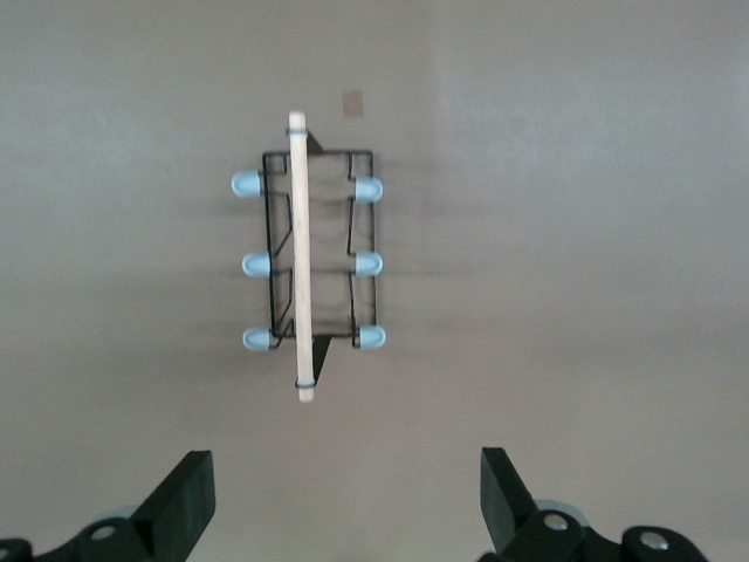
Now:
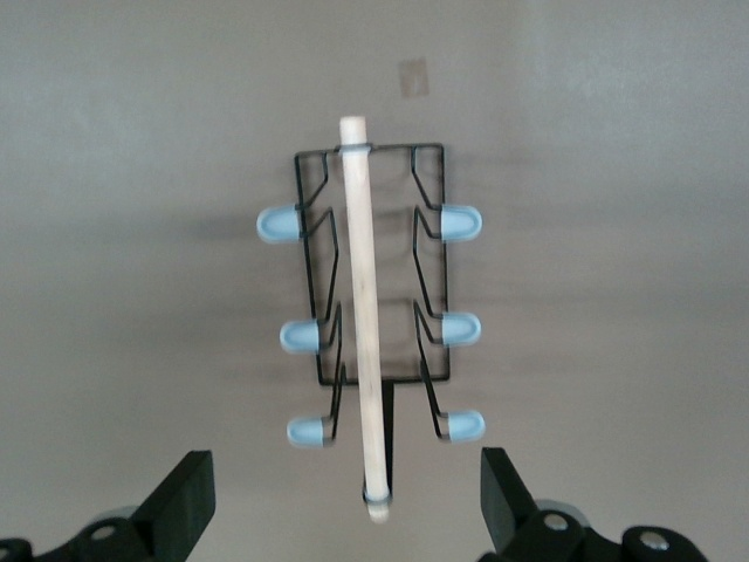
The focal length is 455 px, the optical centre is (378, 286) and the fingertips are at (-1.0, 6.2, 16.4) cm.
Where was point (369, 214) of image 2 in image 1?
[306, 177]
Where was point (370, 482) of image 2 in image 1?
[300, 372]
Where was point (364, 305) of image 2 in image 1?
[300, 237]
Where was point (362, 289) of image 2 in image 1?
[299, 227]
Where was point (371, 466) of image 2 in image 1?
[301, 359]
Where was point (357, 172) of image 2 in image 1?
[298, 147]
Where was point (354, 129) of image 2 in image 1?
[297, 119]
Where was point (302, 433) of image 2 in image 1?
[254, 340]
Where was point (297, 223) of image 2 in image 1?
[259, 184]
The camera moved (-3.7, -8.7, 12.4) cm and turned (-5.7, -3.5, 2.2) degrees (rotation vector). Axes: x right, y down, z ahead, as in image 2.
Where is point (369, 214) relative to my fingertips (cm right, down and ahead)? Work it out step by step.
Match in image 1: (306, 177)
Lens distortion: small
Corrected for the turn = (306, 177) rotated by (5.7, 3.5, -2.2) degrees = (328, 131)
Disparity in y = 131 - 214 = -83 px
Pixels from centre = 131 - 286 = -155 px
Depth = (focal length * move down - pixels from centre * move ahead) / disparity = (455 * (-8.7) - (-155) * 12.4) / (-83) = (-3958.5 - (-1922)) / (-83) = -2036.5 / (-83) = 24.5 cm
Right of the camera = (x - centre x) * depth / focal length = (369 - 378) * 24.5 / 455 = -0.5 cm
Down from the camera = (y - centre y) * depth / focal length = (214 - 286) * 24.5 / 455 = -3.9 cm
Offset = (right, down, depth) - fingertips = (-0.5, -3.9, 24.5) - (-1.0, 6.2, 16.4) = (0.5, -10.1, 8.1) cm
Would closing now pinch that exact spot? no
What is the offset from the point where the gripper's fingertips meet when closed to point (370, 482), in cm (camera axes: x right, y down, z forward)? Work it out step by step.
Match in image 1: (300, 372)
Lens distortion: small
Corrected for the turn = (300, 372) rotated by (5.7, 3.5, -2.2) degrees = (332, 328)
Disparity in y = 328 - 482 = -154 px
Pixels from centre = 328 - 286 = 42 px
Depth = (focal length * move down - pixels from centre * move ahead) / disparity = (455 * (-8.7) - 42 * 12.4) / (-154) = (-3958.5 - 520.8) / (-154) = -4479.3 / (-154) = 29.1 cm
Right of the camera ~ -0.5 cm
Down from the camera ~ 12.7 cm
Offset = (right, down, depth) - fingertips = (-0.5, 12.7, 29.1) - (-1.0, 6.2, 16.4) = (0.5, 6.5, 12.7) cm
Would closing now pinch that exact spot? no
